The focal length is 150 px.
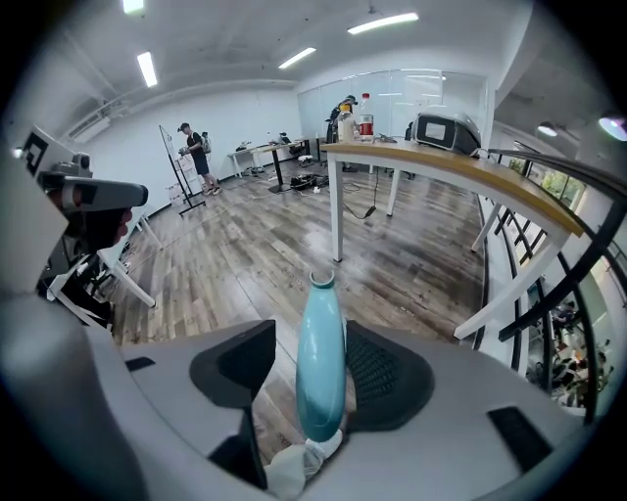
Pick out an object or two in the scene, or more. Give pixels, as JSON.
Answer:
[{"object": "teal handle", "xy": [320, 361]}]

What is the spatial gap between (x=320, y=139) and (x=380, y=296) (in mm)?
4832

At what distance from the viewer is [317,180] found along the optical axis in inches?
96.80

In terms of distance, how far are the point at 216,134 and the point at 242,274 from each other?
471.8 centimetres

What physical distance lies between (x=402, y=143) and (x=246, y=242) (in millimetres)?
1500

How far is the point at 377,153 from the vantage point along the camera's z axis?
1.511 ft

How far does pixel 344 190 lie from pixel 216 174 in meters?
4.061

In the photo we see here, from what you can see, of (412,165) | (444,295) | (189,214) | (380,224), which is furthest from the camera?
(189,214)

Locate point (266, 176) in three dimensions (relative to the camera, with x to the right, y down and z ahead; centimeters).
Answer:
(-121.9, -188.9, 355.8)

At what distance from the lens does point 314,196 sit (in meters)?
2.145

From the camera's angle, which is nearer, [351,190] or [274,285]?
[274,285]

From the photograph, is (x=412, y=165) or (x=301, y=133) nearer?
(x=412, y=165)

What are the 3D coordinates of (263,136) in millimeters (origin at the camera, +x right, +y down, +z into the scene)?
(-1678, -3732, 4092)

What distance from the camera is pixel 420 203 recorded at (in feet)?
5.751

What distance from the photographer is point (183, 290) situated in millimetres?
1019

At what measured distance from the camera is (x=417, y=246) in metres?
1.144

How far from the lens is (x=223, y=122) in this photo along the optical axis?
10.406ft

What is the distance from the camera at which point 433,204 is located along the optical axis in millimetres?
1694
